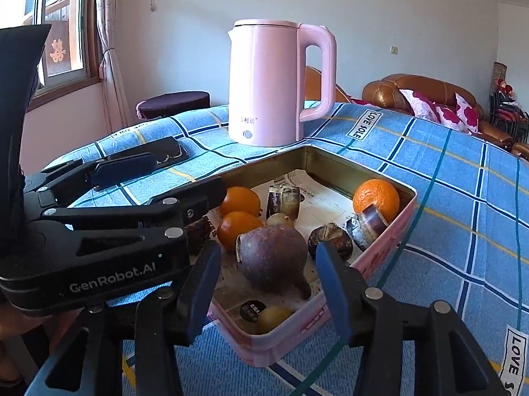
I'd like to know the width of the brown fruit. In centimetres, please. -> My estimate is 4.5 centimetres.
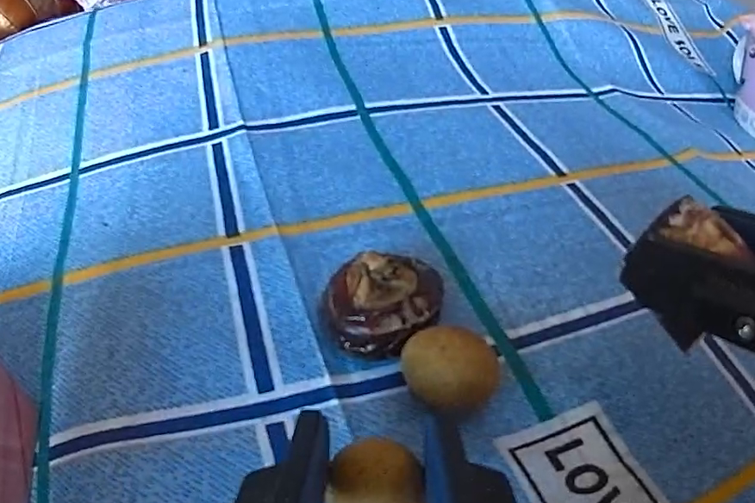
I'd like to know the width of the dark brown halved fruit at 384,295. In centimetres, please. -> My estimate is 3.7 centimetres.
